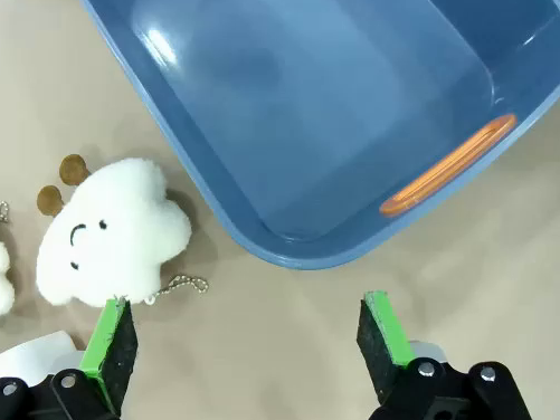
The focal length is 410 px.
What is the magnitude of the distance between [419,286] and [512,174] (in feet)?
0.325

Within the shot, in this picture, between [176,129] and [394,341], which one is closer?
[394,341]

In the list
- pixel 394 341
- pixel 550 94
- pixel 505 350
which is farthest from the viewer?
pixel 505 350

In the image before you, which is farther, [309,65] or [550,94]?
[309,65]

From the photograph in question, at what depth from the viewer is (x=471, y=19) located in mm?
224

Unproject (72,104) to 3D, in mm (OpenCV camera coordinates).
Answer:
(-147, -75, 255)

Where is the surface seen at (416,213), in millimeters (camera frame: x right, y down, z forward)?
(51, 2, 146)

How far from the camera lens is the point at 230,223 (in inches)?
5.73

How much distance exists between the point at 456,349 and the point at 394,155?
0.129m

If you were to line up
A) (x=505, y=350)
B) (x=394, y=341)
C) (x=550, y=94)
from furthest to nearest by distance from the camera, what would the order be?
1. (x=505, y=350)
2. (x=550, y=94)
3. (x=394, y=341)

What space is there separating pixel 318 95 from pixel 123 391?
199mm

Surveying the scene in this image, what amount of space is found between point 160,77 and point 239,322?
0.518 feet

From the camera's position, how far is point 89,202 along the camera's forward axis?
203 mm

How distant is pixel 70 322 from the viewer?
0.240 metres

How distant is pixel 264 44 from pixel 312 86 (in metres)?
0.043

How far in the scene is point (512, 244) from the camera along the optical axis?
0.237 metres

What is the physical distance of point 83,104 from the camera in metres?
0.254

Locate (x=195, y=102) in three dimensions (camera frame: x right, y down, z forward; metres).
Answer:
(-0.053, -0.068, 0.246)

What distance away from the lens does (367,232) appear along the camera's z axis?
15.7cm

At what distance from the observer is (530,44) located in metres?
0.187

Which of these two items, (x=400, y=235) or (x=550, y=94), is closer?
(x=550, y=94)

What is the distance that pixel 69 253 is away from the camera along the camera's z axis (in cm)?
20.5

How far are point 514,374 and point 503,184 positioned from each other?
0.129 m
